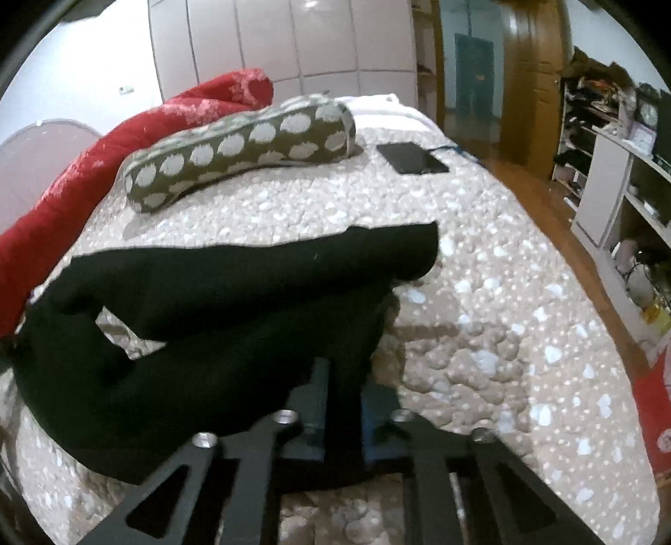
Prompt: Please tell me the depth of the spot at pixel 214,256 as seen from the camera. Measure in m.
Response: Approximately 0.167 m.

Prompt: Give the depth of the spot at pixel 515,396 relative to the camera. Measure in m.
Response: The camera is 0.104 m from the spot at pixel 515,396.

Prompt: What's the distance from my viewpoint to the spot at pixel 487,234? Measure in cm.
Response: 19.8 cm.

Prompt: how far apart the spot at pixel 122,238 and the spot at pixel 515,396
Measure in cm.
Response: Close to 51.8 cm.

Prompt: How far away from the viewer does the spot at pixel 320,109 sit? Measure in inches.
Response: About 12.8 in from the camera.

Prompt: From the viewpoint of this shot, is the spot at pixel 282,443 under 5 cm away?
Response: No

